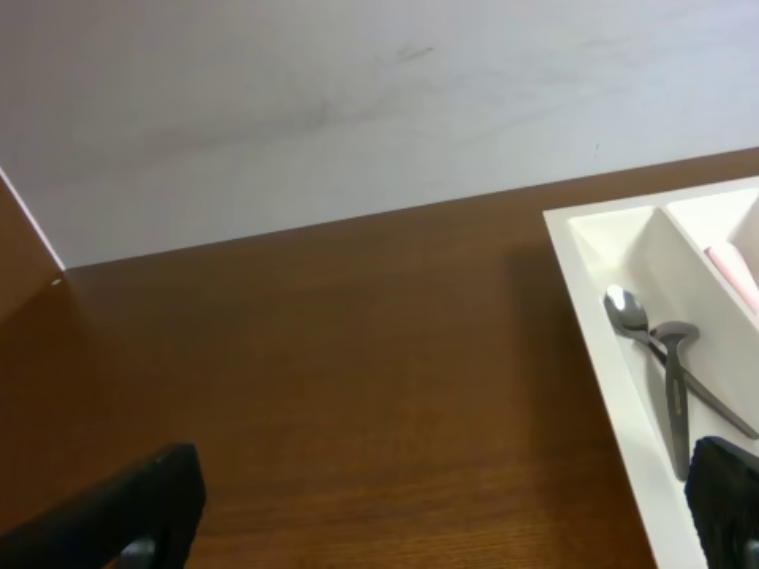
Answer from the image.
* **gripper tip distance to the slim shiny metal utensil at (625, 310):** 31.2cm
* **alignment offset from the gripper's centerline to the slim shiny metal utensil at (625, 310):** 13.0cm right and 11.1cm down
